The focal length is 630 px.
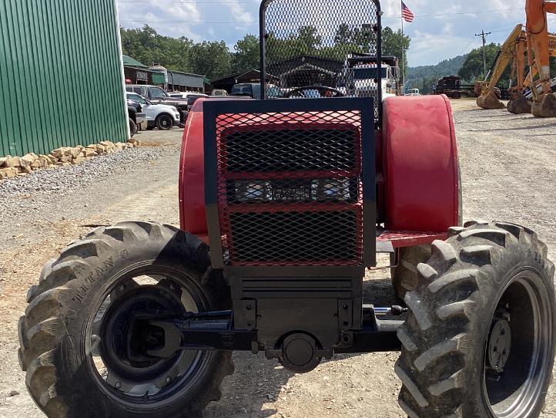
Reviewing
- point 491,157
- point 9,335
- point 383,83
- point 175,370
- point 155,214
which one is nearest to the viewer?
point 175,370

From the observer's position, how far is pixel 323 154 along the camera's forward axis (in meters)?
2.87

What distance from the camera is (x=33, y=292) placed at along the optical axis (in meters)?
3.16

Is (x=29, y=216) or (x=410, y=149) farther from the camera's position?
(x=29, y=216)

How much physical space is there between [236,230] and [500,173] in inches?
402

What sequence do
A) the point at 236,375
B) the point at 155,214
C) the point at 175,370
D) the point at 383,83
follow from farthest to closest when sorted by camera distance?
the point at 155,214, the point at 383,83, the point at 236,375, the point at 175,370

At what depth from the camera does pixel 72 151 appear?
52.3 ft

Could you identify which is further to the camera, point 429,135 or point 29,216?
point 29,216

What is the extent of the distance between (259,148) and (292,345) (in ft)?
3.13

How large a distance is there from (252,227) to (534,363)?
163 centimetres

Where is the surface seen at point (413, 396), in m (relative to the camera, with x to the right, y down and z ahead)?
(0.58, 0.79, 2.65)

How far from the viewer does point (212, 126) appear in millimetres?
2851

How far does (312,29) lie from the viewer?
184 inches

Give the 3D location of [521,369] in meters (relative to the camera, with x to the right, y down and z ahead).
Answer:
(1.26, 0.83, 3.20)

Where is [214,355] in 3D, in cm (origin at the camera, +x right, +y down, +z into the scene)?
(-34, 80, 345)

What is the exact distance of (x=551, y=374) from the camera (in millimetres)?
3232

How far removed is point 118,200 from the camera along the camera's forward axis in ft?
34.8

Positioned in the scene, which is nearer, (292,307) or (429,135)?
(292,307)

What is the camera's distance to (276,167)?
2.90m

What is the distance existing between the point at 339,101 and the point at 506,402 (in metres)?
1.69

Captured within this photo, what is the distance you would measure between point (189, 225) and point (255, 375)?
3.50 feet

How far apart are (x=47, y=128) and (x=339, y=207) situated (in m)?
13.9

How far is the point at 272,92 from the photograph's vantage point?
15.6ft
